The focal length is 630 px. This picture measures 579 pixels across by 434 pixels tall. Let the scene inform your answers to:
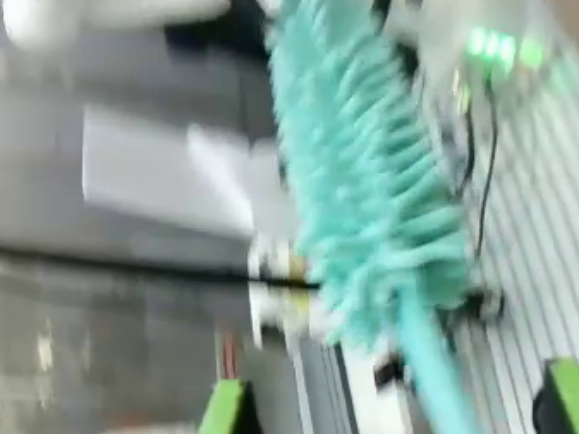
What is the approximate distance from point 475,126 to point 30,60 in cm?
328.5

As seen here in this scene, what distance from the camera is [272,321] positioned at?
4.079 feet

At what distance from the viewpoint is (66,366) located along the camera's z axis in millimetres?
2544

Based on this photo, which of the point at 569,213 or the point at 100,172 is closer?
the point at 569,213

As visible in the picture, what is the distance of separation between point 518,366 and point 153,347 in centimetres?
219.0

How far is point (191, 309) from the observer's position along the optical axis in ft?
9.45

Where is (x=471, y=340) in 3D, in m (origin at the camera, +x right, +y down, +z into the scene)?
(0.259, 0.177, 0.855)

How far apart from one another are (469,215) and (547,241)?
17.1cm

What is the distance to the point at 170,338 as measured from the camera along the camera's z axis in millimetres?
2758

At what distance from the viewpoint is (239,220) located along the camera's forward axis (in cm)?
90.2

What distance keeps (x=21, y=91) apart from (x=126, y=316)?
5.057 feet

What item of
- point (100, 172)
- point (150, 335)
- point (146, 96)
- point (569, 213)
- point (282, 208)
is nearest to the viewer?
point (569, 213)

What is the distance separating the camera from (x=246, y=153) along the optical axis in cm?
108.3

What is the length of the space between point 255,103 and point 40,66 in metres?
1.36

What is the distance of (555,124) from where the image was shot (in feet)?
2.44

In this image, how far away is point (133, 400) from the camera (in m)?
2.54

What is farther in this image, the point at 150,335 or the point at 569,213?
the point at 150,335

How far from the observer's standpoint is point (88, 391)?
98.76 inches

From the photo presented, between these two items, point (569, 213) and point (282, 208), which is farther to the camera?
point (282, 208)

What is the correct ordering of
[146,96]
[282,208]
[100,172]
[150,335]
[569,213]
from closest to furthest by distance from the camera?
[569,213]
[100,172]
[282,208]
[150,335]
[146,96]

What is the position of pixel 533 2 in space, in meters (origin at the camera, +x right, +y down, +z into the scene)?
(0.330, -0.293, 0.772)

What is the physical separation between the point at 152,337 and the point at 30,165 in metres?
1.17

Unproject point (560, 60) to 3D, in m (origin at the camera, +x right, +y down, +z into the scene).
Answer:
(0.350, -0.203, 0.739)
